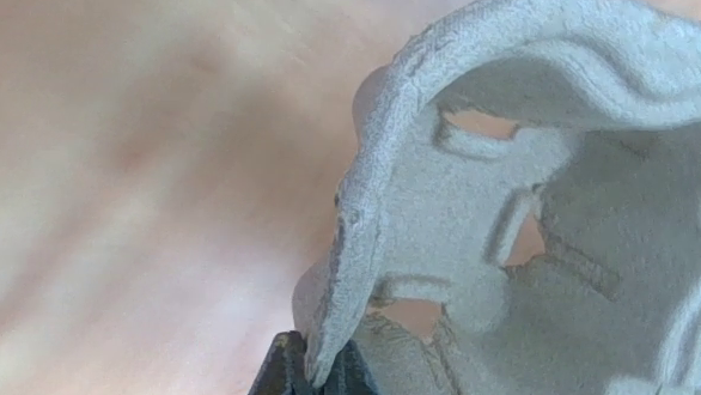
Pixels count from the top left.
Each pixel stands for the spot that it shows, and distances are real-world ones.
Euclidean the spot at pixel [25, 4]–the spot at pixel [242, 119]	8.0 cm
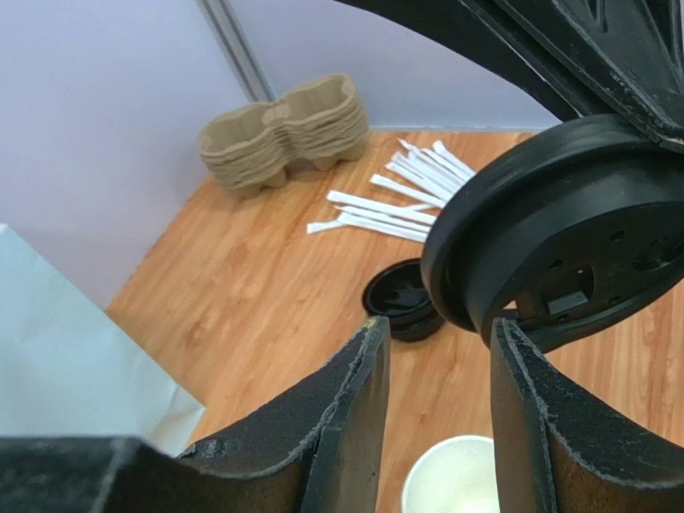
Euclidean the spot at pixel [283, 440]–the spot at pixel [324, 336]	56.8 cm
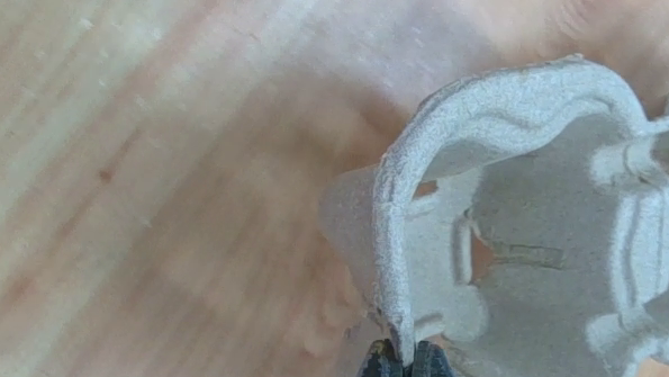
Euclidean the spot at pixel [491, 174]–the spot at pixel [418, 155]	8.4 cm
